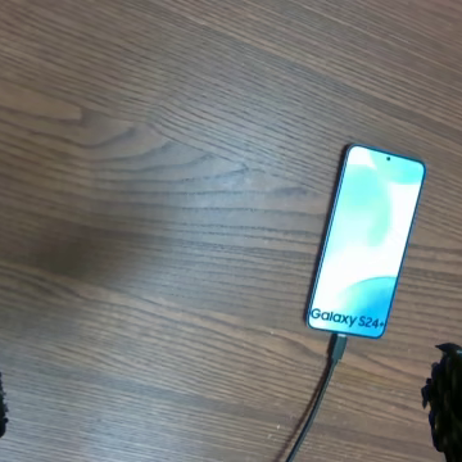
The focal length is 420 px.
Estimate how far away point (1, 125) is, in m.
0.295
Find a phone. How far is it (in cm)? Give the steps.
Location: (380, 180)
Endpoints: (342, 332), (387, 153)
Apparent size = √((387 - 342)² + (332 - 153)²) = 185 px
True size ≈ 15.4 cm
Distance = focal length × true size / apparent size = 420 × 15.4 / 185 = 35.0 cm
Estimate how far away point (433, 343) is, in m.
0.385
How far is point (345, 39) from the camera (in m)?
0.333
